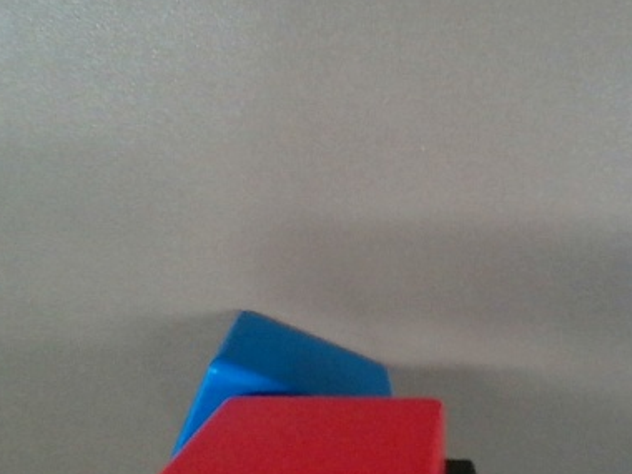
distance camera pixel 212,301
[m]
0.202 meters
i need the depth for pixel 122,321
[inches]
8.0 inches
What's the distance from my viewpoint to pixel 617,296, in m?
0.194 meters
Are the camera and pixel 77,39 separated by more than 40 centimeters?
no
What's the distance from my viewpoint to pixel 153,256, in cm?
20.1 centimeters
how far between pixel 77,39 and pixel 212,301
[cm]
8.5 centimeters
